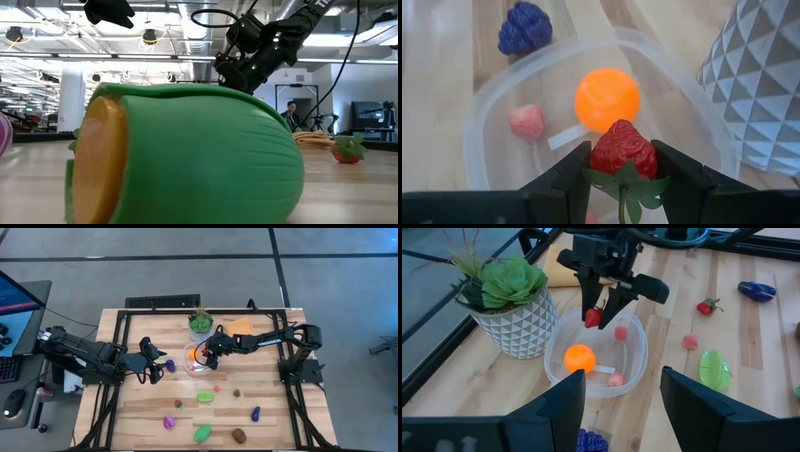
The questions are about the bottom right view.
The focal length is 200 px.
> What side-to-side motion aligns the claw with the potted plant at (511, 302)? Tell me briefly.
15.0 centimeters to the left or so.
> What's the distance between the gripper's fingertips and the white pot at (513, 324)? Tell me briefly.
Roughly 25.5 centimeters.
> How far ahead of your fingertips is the potted plant at (511, 302), counting only the way the gripper faces? Tell me briefly.
The potted plant at (511, 302): 21.0 centimeters.
> What's the vertical misalignment between the gripper heading and the potted plant at (511, 302), seen in the wrist cam? Tell me briefly.
Looks like 0.8 centimeters up.
